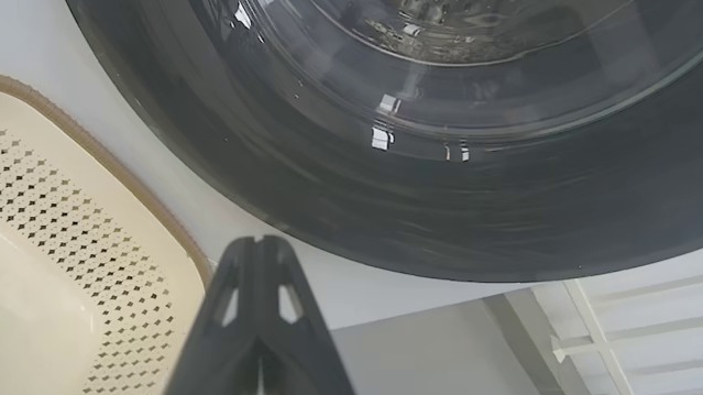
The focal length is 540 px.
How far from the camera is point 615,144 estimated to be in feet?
1.064

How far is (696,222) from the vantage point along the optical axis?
0.326m

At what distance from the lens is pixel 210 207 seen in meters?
0.448

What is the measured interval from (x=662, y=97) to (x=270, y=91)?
8.64 inches

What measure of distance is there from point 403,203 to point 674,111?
0.156 metres

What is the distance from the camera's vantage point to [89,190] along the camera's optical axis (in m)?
0.422

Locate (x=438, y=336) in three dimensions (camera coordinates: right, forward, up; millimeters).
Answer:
(172, 1161, -281)

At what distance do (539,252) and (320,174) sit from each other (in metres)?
0.146

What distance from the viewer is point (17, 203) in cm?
43.0

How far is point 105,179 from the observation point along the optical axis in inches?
16.29

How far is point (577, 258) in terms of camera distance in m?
0.357

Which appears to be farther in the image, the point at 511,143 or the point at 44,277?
the point at 44,277

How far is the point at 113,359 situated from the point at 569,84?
0.430 metres

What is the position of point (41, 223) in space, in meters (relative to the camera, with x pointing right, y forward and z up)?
(-0.273, 0.447, -0.025)

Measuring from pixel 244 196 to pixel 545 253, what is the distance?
19.5cm

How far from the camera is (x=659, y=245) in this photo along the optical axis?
0.338 metres

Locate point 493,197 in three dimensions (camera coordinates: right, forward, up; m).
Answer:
(0.087, 0.352, 0.000)

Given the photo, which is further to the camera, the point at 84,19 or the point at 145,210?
the point at 145,210

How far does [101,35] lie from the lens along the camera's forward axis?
298 mm

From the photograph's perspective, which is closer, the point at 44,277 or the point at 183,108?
the point at 183,108

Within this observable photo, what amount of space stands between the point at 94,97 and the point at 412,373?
0.790 metres
